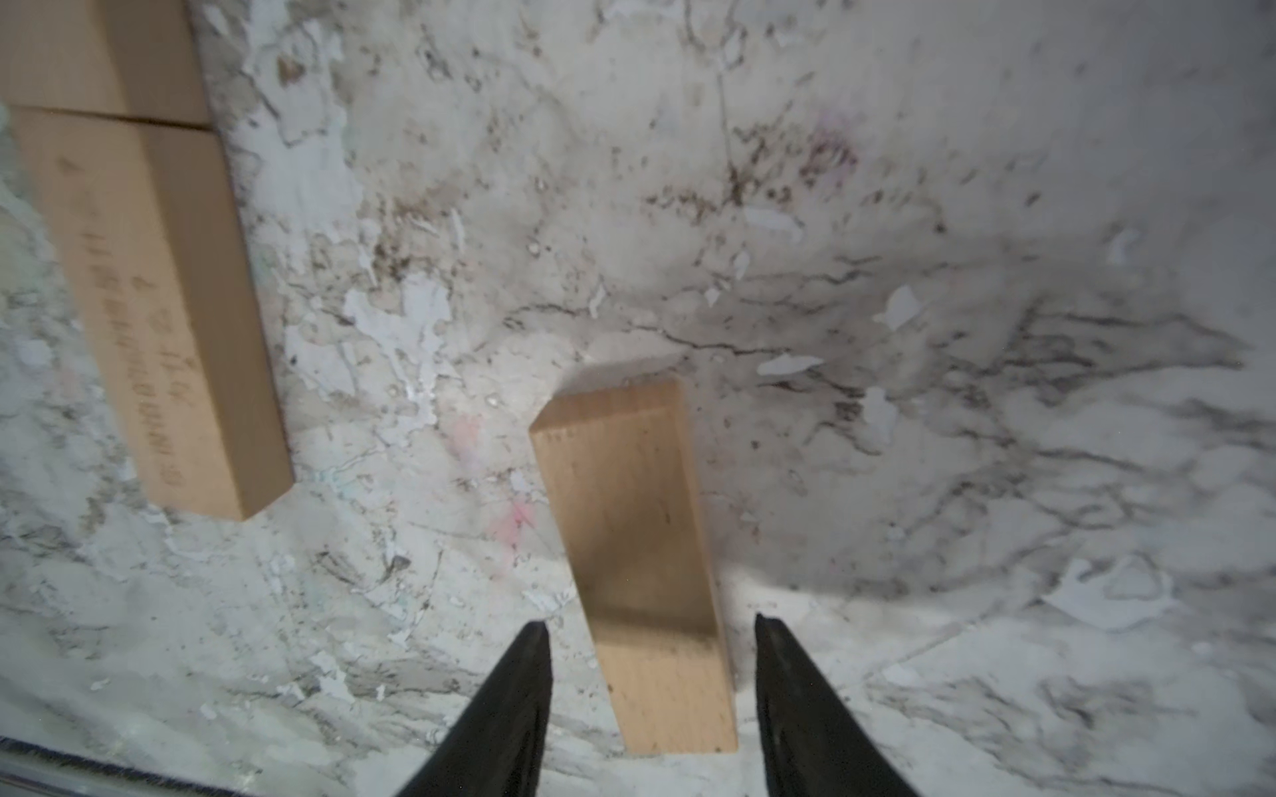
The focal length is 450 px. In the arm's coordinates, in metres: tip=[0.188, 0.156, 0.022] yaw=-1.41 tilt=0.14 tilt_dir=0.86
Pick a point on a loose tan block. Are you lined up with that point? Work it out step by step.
Loose tan block: pixel (636, 525)
Where the gripper would land: (646, 630)
Error right in the image ≈ -0.003 m
Error up in the image ≈ 0.027 m
Image right, in the arm's axes = (cos(yaw), sin(yaw)) = (cos(-1.41), sin(-1.41)) = (0.160, -0.987)
Image up, in the arm's axes = (-sin(yaw), cos(yaw)) = (0.987, 0.160)
Move = error right * image right + error up * image up = -0.003 * (0.160, -0.987) + 0.027 * (0.987, 0.160) = (0.026, 0.007) m
New position = tip + move = (0.188, 0.156) + (0.026, 0.007) = (0.214, 0.163) m
Length of the move = sqrt(0.026^2 + 0.007^2) = 0.027 m
Lined up (within 0.02 m)? 0.027 >= 0.02, so no
